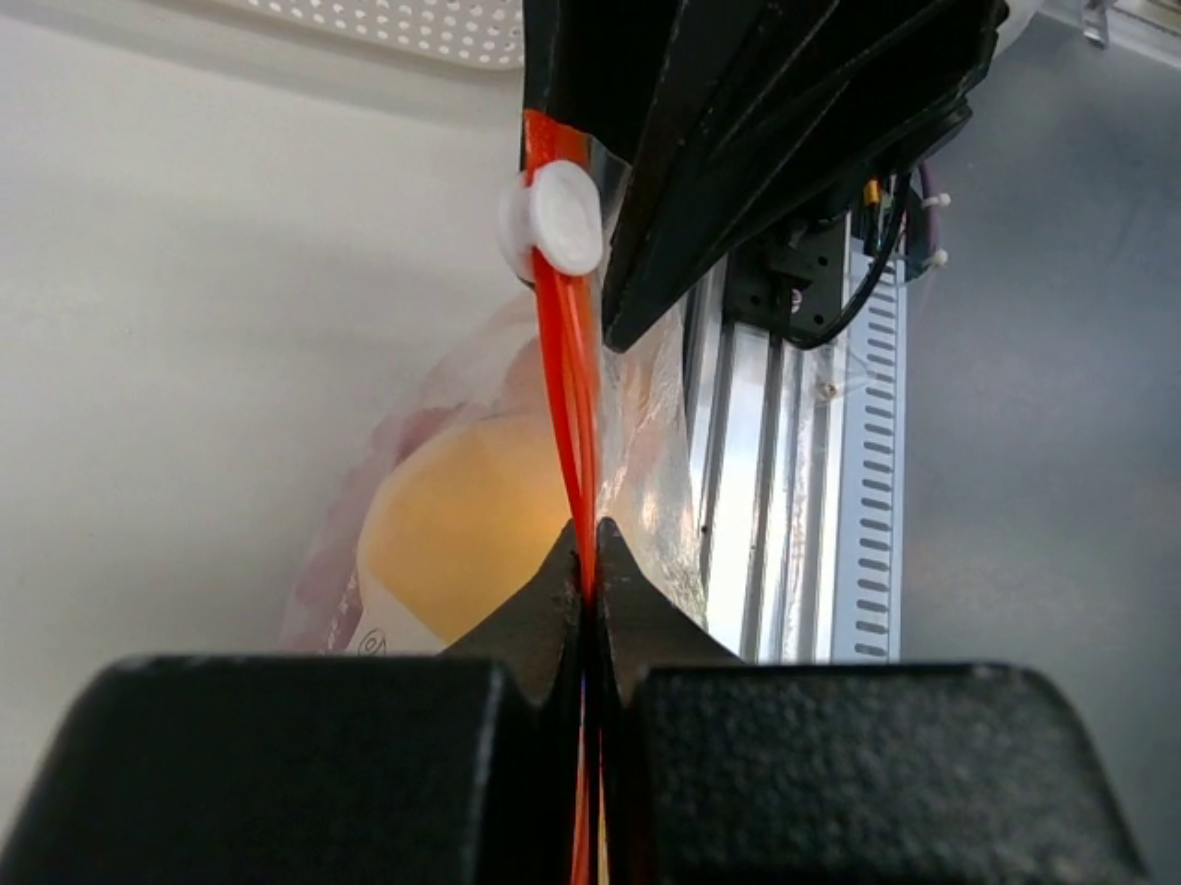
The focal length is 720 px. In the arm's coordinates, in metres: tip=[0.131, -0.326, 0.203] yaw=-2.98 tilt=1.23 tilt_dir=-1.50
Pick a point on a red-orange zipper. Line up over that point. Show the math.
Red-orange zipper: pixel (569, 369)
Where the gripper would land: (491, 626)
Offset right in the image ≈ -0.012 m (measured parallel to the ground, though from here the point appears right of the landing spot)
Offset up in the image ≈ 0.018 m
Image right, in the arm's axes = (cos(yaw), sin(yaw)) = (cos(-2.98), sin(-2.98)) = (-0.987, -0.161)
Image up, in the arm's axes = (-sin(yaw), cos(yaw)) = (0.161, -0.987)
Move = offset right × image right + offset up × image up = -0.012 × (-0.987, -0.161) + 0.018 × (0.161, -0.987) = (0.015, -0.016) m
Target = tip + move = (0.131, -0.326) + (0.015, -0.016) = (0.146, -0.342) m
Length of the move = √(0.015² + (-0.016)²) = 0.022 m
Already lined up (within 0.02 m)? 0.022 ≥ 0.02, so no
